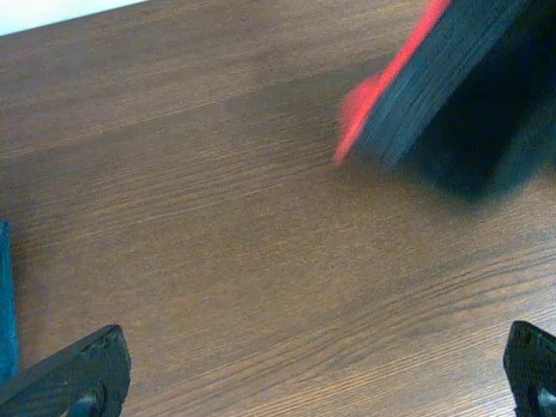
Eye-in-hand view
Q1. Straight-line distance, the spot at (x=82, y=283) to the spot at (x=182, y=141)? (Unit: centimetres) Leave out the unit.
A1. 15.6

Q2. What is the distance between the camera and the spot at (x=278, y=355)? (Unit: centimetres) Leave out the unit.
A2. 32.7

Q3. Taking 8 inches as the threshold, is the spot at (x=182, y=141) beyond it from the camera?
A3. yes

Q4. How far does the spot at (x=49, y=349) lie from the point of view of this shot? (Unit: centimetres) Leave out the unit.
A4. 34.5

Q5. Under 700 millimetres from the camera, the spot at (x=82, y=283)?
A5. yes

